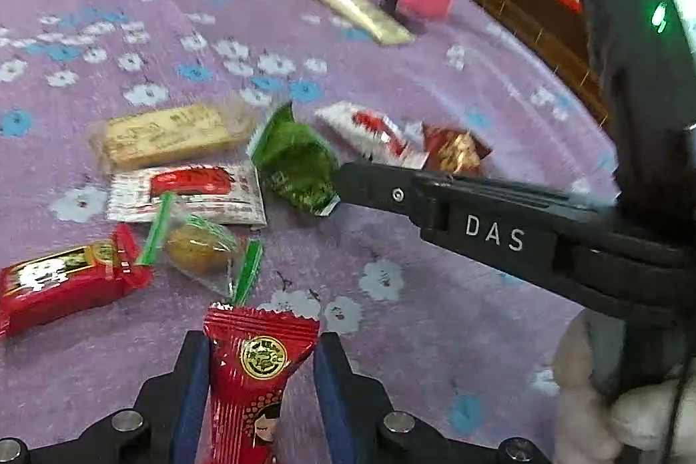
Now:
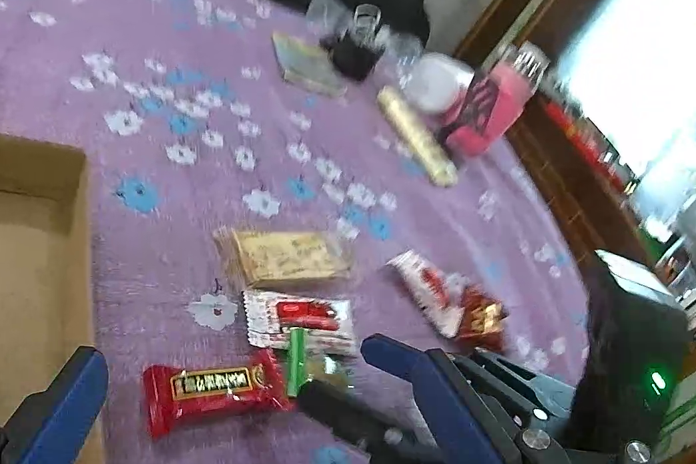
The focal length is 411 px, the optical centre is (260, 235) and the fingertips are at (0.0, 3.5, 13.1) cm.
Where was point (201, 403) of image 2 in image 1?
[35, 293]
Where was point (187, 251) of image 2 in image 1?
[57, 157]
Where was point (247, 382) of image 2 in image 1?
[87, 260]
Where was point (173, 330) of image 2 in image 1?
[32, 232]
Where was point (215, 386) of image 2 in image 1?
[50, 271]
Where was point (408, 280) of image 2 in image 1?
[339, 128]
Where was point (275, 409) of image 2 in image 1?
[129, 286]
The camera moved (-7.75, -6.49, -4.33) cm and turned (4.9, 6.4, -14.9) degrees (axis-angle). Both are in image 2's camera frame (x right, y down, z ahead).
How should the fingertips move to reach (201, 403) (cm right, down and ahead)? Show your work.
Match in image 1: (35, 293)
Lens distortion: too large to triangulate
Estimated depth ≈ 16.7 cm
Right of the camera ≈ -2.5 cm
Down from the camera ≈ 7.3 cm
Offset = (right, down, depth) − fingertips = (-2.5, 7.3, 16.7) − (0.0, 3.5, 13.1) = (-2.5, 3.8, 3.6) cm
Between the fingers? no
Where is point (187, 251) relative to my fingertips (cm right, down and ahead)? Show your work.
Match in image 1: (57, 157)
Lens distortion: too large to triangulate
Estimated depth ≈ 23.3 cm
Right of the camera = (x − centre x) × depth ÷ focal length = (187 − 260) × 23.3 ÷ 411 = -4.1 cm
Down from the camera = (y − centre y) × depth ÷ focal length = (251 − 235) × 23.3 ÷ 411 = 0.9 cm
Offset = (right, down, depth) − fingertips = (-4.1, 0.9, 23.3) − (0.0, 3.5, 13.1) = (-4.1, -2.6, 10.2) cm
Between the fingers? no
